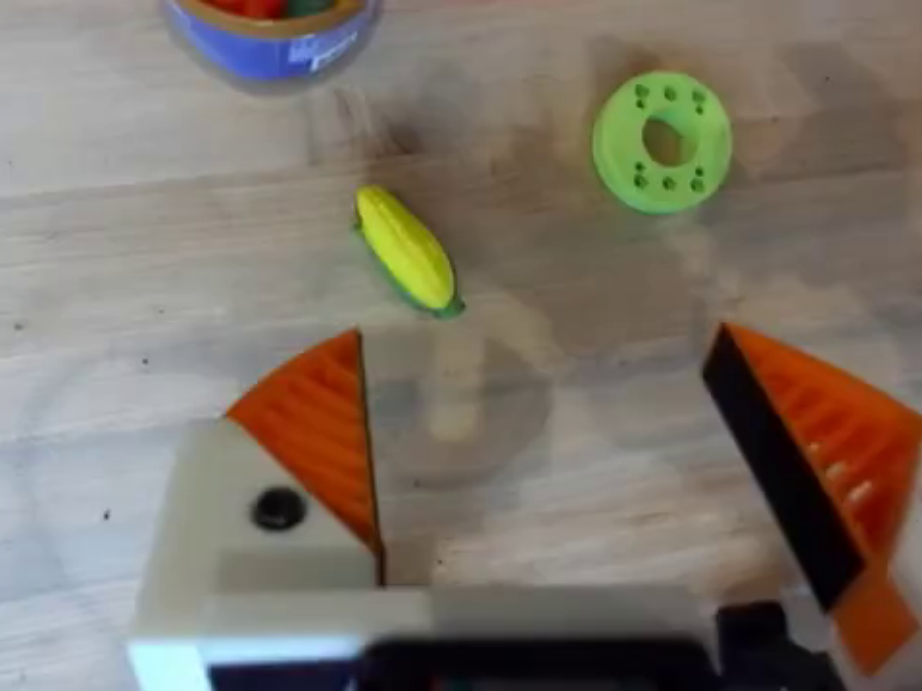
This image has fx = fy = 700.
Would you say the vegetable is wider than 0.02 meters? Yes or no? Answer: yes
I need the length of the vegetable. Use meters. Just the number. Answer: 0.094
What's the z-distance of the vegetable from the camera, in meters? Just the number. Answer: 0.398
